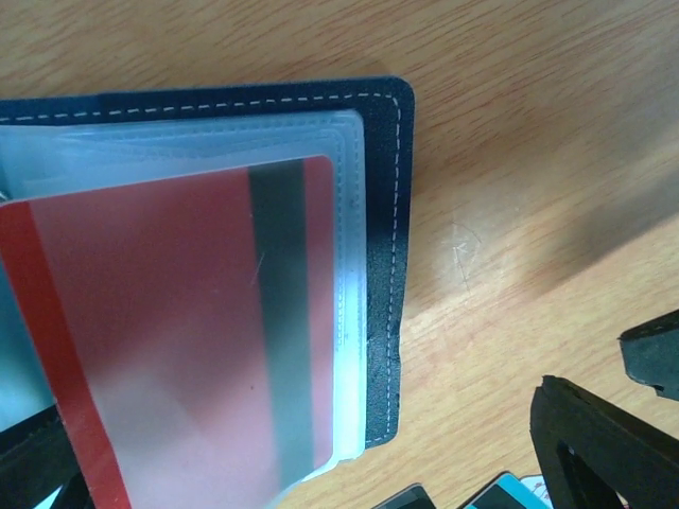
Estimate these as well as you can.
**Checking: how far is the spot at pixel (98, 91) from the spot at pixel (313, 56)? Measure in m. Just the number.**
0.040

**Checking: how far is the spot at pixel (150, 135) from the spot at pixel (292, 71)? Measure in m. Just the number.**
0.030

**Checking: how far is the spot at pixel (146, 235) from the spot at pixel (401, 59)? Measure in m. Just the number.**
0.061

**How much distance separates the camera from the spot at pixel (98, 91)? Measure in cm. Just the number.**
7.3

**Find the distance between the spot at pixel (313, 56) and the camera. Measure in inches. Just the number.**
3.2

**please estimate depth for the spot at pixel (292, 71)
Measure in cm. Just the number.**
8.1

